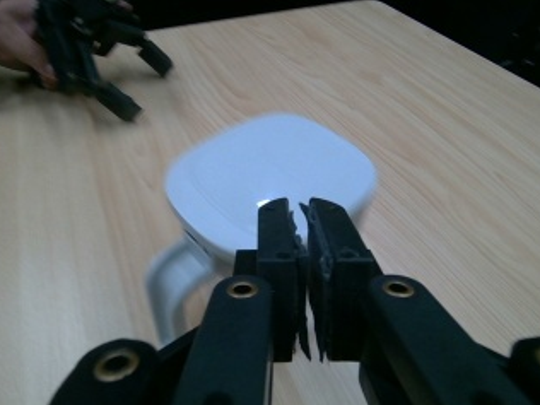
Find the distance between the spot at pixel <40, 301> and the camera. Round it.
approx. 24cm
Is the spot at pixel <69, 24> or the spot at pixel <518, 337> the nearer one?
the spot at pixel <518, 337>
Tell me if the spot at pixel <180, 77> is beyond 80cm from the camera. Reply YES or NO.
NO
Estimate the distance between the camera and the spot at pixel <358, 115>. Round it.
approx. 41cm
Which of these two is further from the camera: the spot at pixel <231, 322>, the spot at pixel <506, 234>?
the spot at pixel <506, 234>
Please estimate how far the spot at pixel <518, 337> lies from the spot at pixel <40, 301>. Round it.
approx. 31cm
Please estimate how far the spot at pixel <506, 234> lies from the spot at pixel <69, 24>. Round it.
approx. 42cm
